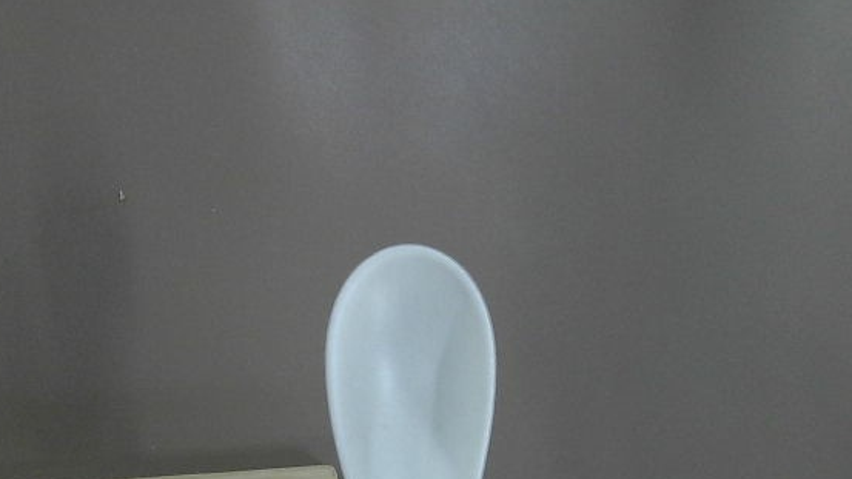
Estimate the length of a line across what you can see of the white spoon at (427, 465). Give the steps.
Real size ≈ 3.3 cm
Edge pixels: (339, 465), (484, 465)
Size in pixels = 484 - 339 = 145 px
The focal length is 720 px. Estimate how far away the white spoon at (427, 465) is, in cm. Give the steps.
Depth = focal length * real size / size in pixels = 720 * 3.3 / 145 = 16.4 cm
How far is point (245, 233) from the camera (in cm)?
28.9
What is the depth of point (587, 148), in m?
0.335
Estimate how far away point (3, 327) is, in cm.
26.0
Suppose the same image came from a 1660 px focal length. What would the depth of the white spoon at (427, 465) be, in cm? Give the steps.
Depth = focal length * real size / size in pixels = 1660 * 3.3 / 145 = 37.8 cm
